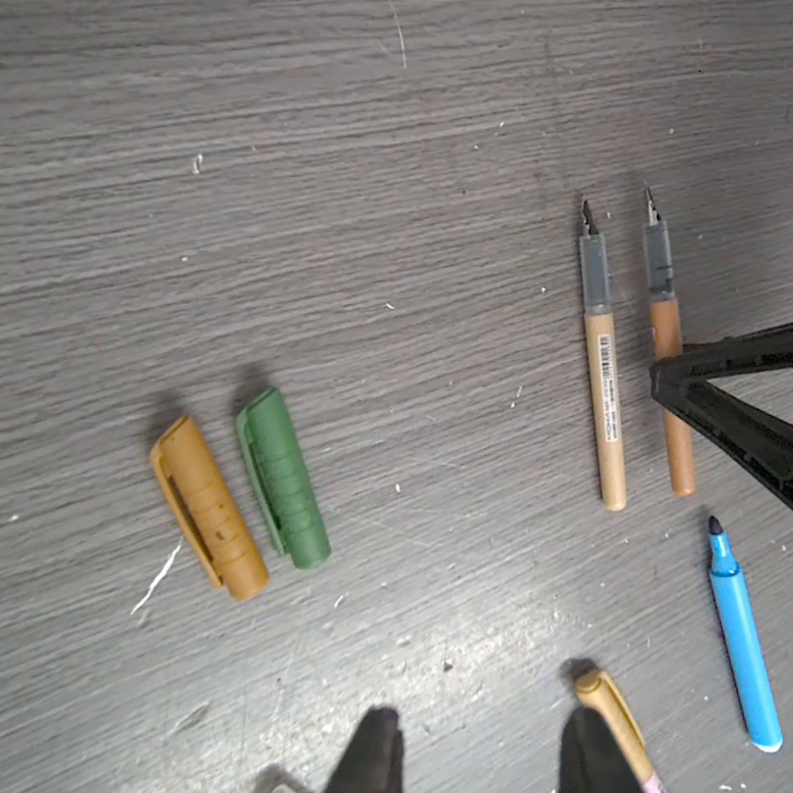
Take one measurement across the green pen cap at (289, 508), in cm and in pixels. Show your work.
Physical span ≈ 5.6 cm
Edges: (254, 400), (309, 568)
Span in pixels = sqrt((309 - 254)^2 + (568 - 400)^2) = 177 px
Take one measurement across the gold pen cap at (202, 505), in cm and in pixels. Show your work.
Physical span ≈ 5.6 cm
Edges: (167, 431), (247, 598)
Span in pixels = sqrt((247 - 167)^2 + (598 - 431)^2) = 185 px
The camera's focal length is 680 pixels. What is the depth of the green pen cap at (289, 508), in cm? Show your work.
Depth = focal length * physical span / span in pixels = 680 * 5.6 / 177 = 21.5 cm
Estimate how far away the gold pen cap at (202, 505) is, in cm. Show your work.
Depth = focal length * physical span / span in pixels = 680 * 5.6 / 185 = 20.6 cm
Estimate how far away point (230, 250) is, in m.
0.222
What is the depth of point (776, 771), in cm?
36.5
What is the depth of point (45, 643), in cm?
20.5
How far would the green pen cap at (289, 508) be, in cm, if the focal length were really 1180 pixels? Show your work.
Depth = focal length * physical span / span in pixels = 1180 * 5.6 / 177 = 37.3 cm
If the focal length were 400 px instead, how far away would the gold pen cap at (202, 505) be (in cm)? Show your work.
Depth = focal length * physical span / span in pixels = 400 * 5.6 / 185 = 12.1 cm
